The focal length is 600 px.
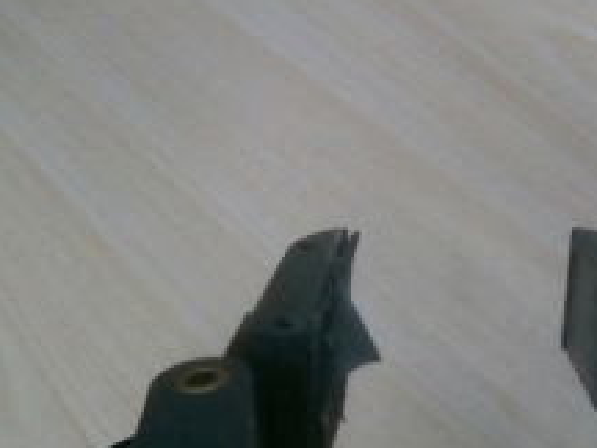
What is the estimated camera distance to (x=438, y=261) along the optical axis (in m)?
0.162

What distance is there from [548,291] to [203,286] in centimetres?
9.5

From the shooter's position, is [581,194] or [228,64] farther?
[228,64]

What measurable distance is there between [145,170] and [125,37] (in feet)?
0.186

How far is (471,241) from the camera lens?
0.531 feet

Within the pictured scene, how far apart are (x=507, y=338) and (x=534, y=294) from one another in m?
0.014

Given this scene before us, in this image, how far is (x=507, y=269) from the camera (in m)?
0.156

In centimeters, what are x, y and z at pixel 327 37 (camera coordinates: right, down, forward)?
(1.1, -6.3, 20.4)

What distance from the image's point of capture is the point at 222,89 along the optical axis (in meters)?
0.204

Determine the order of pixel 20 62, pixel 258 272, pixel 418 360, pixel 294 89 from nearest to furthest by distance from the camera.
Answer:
pixel 418 360 → pixel 258 272 → pixel 294 89 → pixel 20 62

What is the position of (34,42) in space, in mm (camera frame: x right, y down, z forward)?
(-91, -64, 232)

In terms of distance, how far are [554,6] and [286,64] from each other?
9.1 centimetres

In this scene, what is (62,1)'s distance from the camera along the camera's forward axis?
238 millimetres

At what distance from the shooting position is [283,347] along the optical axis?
74mm

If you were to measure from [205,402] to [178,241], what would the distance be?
0.120 m

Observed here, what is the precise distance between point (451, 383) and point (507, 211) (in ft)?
0.167

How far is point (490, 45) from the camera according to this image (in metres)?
0.188

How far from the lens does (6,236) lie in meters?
0.198

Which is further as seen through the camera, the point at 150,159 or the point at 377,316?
the point at 150,159

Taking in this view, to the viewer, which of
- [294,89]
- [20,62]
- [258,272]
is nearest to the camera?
[258,272]

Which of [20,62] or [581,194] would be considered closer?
[581,194]

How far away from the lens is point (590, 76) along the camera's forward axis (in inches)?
6.90

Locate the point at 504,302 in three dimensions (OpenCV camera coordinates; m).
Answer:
(0.055, 0.021, 0.153)
